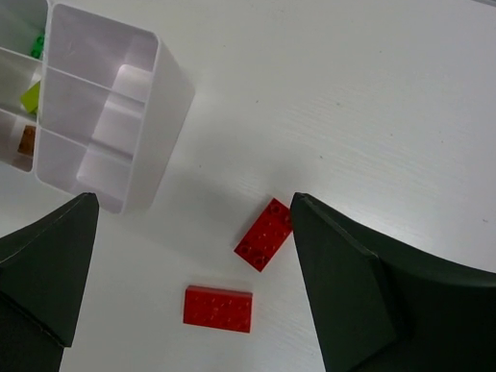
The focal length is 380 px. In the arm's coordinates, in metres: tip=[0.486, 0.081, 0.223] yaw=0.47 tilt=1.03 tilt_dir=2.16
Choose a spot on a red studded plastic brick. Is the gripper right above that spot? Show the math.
Red studded plastic brick: at (218, 309)
Going straight down, the gripper lands at: (241, 205)
Error right in the picture ≈ -0.023 m
Error up in the picture ≈ -0.095 m
Picture right, in the arm's axes = (cos(yaw), sin(yaw)) = (cos(0.47), sin(0.47)) = (0.892, 0.453)
Picture up, in the arm's axes = (-sin(yaw), cos(yaw)) = (-0.453, 0.892)
Move = error right × picture right + error up × picture up = -0.023 × (0.892, 0.453) + (-0.095) × (-0.453, 0.892) = (0.023, -0.095) m
New position = tip + move = (0.486, 0.081) + (0.023, -0.095) = (0.509, -0.014) m
Distance to move = √(0.023² + (-0.095)²) = 0.098 m
Lined up (within 0.02 m)? 0.098 ≥ 0.02, so no
